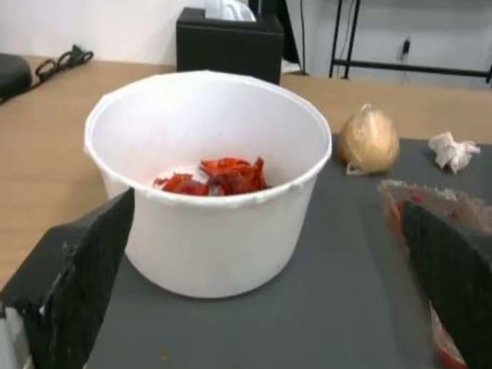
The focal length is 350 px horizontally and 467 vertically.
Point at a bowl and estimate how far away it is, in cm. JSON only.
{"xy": [211, 238], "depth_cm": 25.3}
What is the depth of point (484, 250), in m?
0.086
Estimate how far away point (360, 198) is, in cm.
42.5
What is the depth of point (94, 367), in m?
0.248
